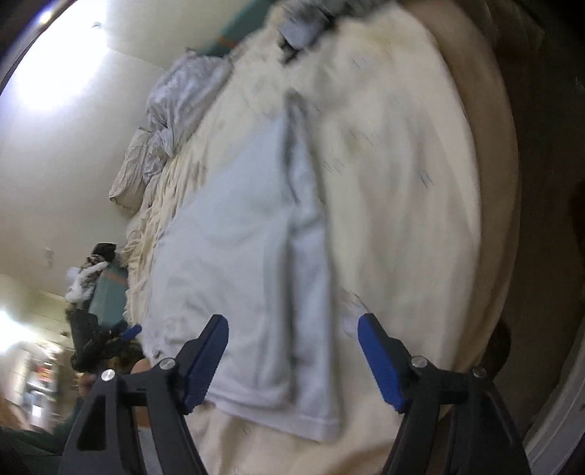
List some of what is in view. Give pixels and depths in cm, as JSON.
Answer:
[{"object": "strip", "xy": [311, 292], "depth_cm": 15.9}, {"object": "pillow", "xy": [172, 121], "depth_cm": 89.1}]

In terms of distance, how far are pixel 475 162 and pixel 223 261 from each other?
25.9 centimetres

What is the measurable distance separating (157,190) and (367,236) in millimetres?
1442

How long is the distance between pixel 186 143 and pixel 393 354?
1154 millimetres

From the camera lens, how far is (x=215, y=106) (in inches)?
26.89

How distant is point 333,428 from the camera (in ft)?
0.379

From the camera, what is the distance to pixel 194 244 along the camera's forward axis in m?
0.346

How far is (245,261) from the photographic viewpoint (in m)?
0.225

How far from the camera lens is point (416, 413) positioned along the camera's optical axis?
0.045 metres

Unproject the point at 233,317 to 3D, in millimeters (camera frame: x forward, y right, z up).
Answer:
(217, -60, -63)

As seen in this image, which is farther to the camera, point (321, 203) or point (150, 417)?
point (321, 203)

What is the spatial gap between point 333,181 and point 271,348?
14.1cm

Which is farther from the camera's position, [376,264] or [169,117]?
[169,117]

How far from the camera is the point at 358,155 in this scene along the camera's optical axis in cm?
15.5

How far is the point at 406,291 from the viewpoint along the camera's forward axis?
111mm

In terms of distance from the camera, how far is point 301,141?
8.12 inches

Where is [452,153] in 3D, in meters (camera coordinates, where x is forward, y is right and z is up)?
(0.098, 0.094, 0.060)
